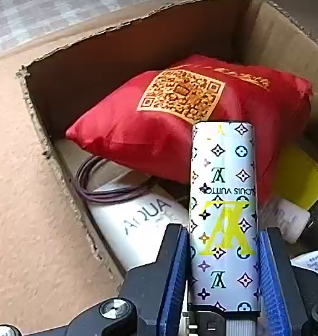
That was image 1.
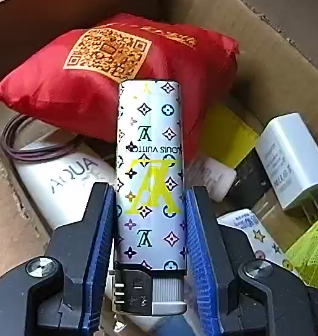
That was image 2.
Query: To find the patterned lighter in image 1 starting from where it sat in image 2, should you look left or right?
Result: right
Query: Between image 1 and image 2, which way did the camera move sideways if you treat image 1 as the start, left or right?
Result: right
